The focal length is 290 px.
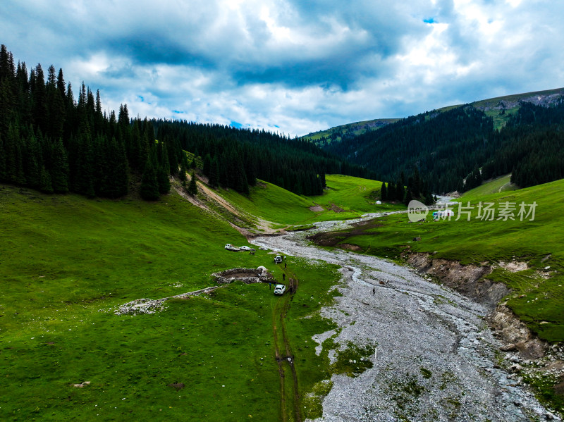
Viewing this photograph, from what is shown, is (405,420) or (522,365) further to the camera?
(522,365)

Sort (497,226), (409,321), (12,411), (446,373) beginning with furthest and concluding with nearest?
1. (497,226)
2. (409,321)
3. (446,373)
4. (12,411)

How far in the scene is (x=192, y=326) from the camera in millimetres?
38938

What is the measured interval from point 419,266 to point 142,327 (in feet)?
200

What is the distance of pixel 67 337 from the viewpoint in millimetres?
32969

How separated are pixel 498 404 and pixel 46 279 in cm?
6345

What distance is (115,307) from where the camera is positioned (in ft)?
142

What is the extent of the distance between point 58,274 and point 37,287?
6.01 meters

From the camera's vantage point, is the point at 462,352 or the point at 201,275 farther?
the point at 201,275

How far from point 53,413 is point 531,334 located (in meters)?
47.8

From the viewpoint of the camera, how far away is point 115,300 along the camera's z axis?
152 ft

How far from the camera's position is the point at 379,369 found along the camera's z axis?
101 ft

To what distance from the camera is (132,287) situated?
51688mm

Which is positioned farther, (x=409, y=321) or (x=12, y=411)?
(x=409, y=321)

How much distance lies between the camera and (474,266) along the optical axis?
5769 centimetres

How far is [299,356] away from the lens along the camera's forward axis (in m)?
32.8

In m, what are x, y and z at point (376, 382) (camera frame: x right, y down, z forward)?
(9.22, 16.86, 28.50)

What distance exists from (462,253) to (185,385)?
61.4 metres

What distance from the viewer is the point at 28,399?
22.7 meters

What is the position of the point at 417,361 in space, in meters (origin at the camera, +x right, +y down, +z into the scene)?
(14.90, 16.65, 32.09)

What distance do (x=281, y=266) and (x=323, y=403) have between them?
154ft

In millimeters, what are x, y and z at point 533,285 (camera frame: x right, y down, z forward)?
(38346, 11402, 44375)

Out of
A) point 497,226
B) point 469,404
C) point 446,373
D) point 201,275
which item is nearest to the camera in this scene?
point 469,404
